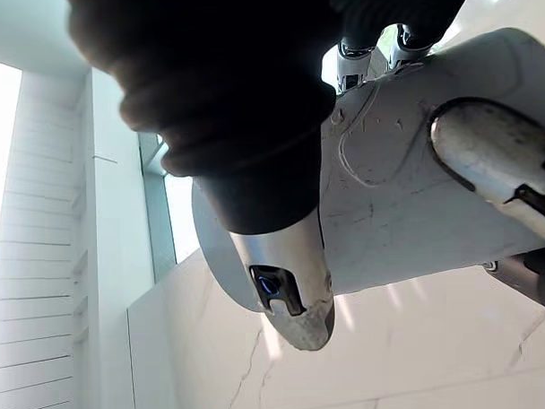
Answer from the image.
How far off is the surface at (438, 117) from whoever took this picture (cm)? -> 7.9cm.
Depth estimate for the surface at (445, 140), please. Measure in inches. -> 3.0in.
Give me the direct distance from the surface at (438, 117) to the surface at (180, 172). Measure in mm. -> 72mm.
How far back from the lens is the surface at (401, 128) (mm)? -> 80mm.
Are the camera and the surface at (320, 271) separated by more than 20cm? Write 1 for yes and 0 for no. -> 0
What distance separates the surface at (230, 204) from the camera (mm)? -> 64mm.
